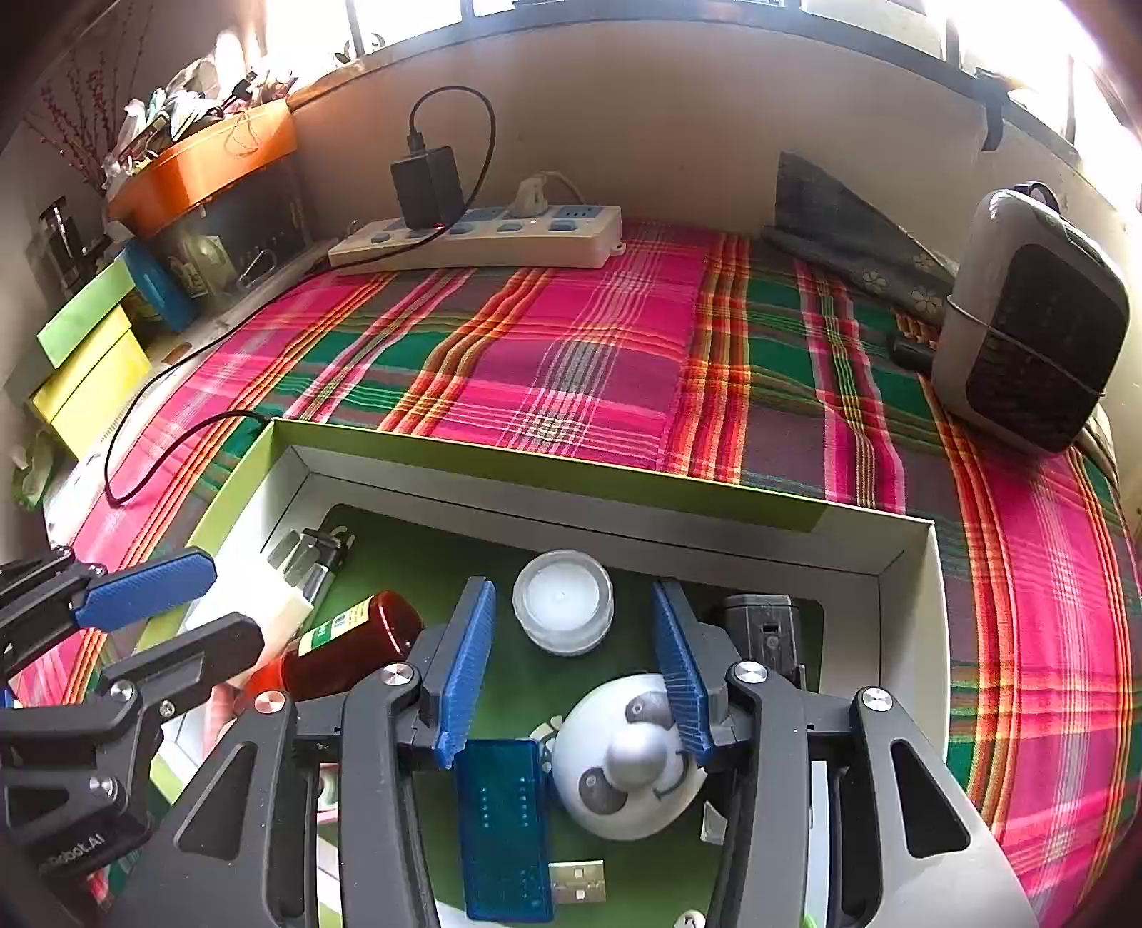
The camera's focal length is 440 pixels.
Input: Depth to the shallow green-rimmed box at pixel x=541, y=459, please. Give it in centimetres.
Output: Approx. 12.4 centimetres.
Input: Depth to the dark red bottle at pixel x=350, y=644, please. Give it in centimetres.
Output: Approx. 9.4 centimetres.
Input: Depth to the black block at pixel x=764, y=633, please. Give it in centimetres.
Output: Approx. 9.9 centimetres.
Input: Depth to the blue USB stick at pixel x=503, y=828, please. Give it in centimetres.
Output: Approx. 8.0 centimetres.
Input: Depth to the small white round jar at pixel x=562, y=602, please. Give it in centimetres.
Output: Approx. 11.4 centimetres.
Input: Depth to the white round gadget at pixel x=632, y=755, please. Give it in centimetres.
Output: Approx. 8.2 centimetres.
